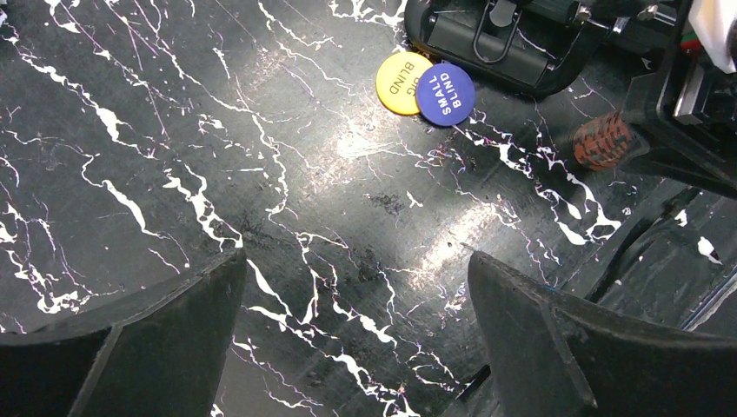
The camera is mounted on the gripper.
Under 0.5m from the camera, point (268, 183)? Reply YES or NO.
YES

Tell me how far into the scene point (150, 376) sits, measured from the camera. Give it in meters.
0.082m

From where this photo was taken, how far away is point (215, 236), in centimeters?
29.0cm

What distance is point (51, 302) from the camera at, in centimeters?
28.7cm

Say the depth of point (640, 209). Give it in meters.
0.297m

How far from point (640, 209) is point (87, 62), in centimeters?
45.3cm

